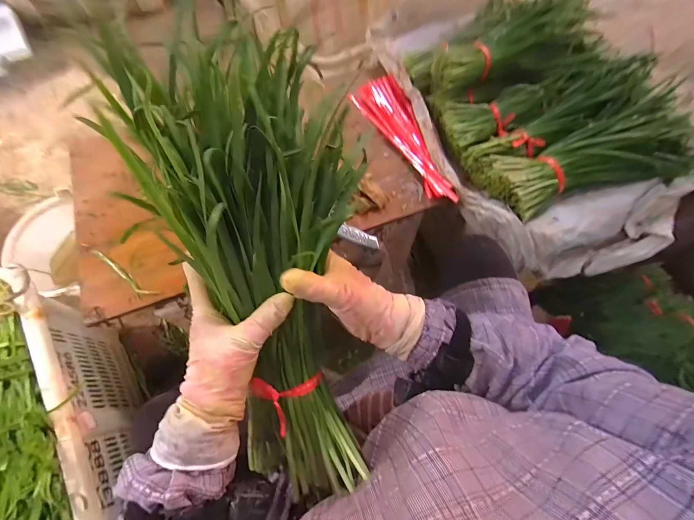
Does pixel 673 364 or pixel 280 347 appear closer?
pixel 280 347

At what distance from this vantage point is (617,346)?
74.5 cm

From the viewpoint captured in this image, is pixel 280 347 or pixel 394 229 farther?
pixel 394 229

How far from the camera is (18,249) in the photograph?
0.70 metres

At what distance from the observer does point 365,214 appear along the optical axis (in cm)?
58.3

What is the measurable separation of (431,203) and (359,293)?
367 mm

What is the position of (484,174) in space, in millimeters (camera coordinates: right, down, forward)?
(269, -166, 585)

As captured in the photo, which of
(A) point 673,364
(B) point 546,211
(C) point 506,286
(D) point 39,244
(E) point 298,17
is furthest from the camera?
(E) point 298,17

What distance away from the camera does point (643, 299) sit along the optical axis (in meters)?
0.71

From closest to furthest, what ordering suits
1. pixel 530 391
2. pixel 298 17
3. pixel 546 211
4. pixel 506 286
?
pixel 530 391
pixel 506 286
pixel 546 211
pixel 298 17

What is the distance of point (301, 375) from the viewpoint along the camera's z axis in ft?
0.99

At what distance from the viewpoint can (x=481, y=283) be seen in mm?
456

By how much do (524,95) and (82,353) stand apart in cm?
104.2

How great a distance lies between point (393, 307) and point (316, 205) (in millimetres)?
125

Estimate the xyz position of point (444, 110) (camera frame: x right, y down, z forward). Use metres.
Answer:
(0.202, -0.310, 0.624)

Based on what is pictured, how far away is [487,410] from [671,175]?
0.54 meters

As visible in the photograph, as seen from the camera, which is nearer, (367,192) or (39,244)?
(367,192)

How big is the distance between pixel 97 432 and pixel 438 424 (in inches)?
24.72

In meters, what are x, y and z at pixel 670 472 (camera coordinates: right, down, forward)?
(0.156, 0.103, 0.145)

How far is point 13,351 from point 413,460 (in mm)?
672

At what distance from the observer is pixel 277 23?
0.97m

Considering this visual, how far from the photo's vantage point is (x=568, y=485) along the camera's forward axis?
0.16 metres

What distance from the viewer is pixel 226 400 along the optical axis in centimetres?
25.1
